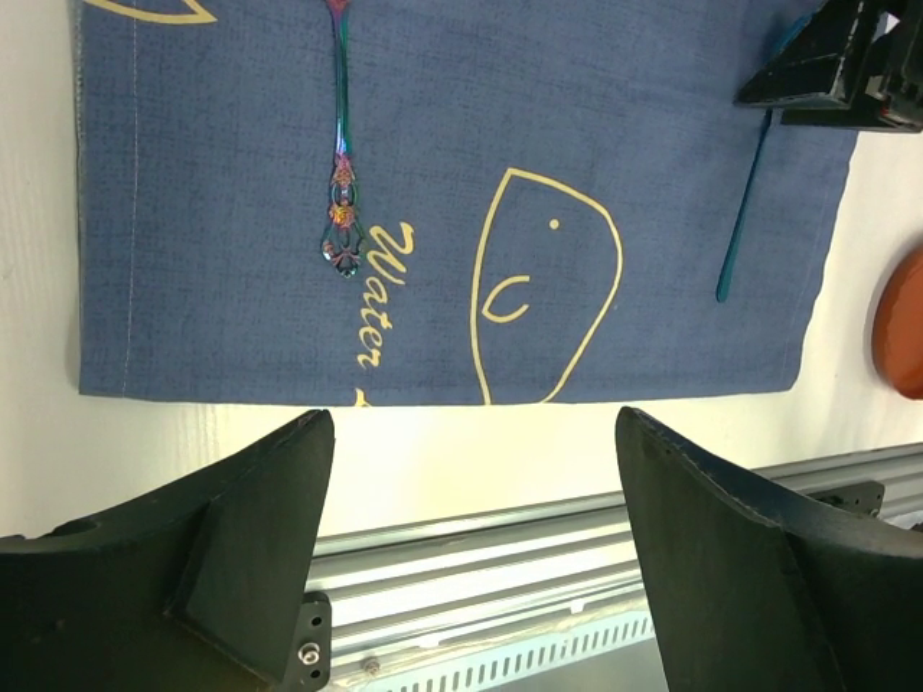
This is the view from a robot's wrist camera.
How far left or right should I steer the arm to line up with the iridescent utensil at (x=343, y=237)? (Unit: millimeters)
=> 71 to the left
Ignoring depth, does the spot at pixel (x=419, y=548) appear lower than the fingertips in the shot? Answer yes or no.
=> yes
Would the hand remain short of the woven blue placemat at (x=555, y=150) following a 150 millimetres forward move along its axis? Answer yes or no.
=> yes
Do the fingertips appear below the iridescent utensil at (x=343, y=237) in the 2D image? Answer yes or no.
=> yes
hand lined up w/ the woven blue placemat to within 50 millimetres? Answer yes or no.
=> no
